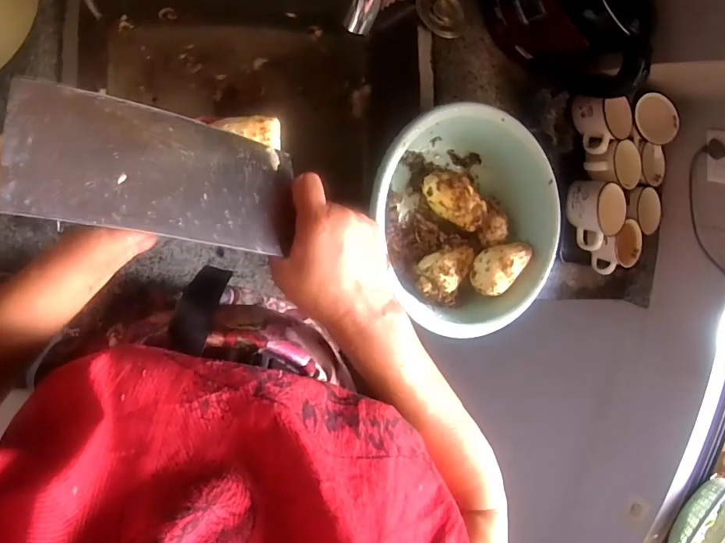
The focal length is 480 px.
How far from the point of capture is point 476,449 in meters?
0.392

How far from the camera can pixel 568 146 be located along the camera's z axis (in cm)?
72.0

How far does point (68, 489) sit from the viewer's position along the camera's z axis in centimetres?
16.2

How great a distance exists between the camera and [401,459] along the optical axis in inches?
12.07

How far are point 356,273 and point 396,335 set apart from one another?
0.058m

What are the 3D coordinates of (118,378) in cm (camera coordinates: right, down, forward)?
(-13.1, 5.8, 23.1)

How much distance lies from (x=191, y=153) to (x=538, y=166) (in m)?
0.470

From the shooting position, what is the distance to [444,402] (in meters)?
0.388

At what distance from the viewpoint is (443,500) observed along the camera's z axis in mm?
307

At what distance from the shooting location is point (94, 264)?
299 millimetres

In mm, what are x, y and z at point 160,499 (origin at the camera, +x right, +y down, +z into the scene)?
(-90, 107, 190)

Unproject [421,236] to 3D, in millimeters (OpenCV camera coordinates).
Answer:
(82, -47, 653)

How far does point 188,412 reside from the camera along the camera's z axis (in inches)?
9.26

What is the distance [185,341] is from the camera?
0.320 m
